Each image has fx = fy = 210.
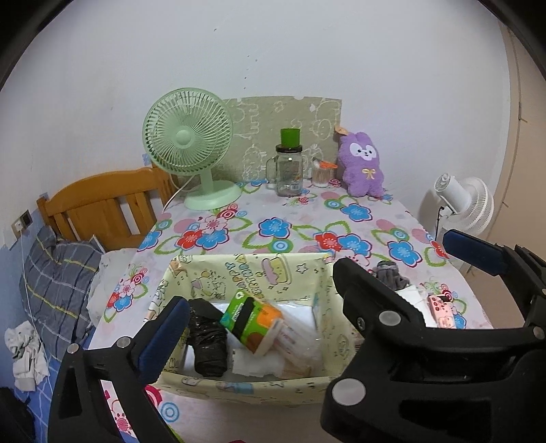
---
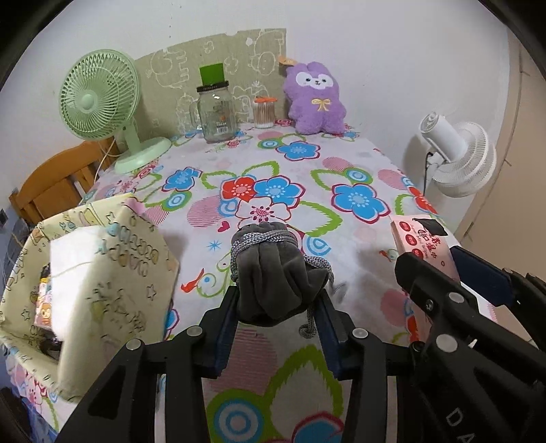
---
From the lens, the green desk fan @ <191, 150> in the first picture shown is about 16 inches away.
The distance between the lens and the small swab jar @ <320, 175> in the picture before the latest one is 25 inches.
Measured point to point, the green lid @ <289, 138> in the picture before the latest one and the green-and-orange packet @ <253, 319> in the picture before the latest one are 18 inches apart.
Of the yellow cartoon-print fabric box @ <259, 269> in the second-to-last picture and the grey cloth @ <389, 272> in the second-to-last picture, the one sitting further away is the grey cloth.
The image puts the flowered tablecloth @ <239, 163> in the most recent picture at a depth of 14 inches.
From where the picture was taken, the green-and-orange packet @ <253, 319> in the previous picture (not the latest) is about 9 inches away.
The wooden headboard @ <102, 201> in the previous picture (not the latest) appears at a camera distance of 25 inches.
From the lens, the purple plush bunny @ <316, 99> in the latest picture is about 15 inches away.
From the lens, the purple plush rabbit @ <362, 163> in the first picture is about 22 inches away.
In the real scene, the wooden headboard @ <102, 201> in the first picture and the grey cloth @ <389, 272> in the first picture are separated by 39 inches, point to point.
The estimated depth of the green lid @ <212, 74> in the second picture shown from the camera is 13 inches.
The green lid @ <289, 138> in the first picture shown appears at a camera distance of 20 inches.
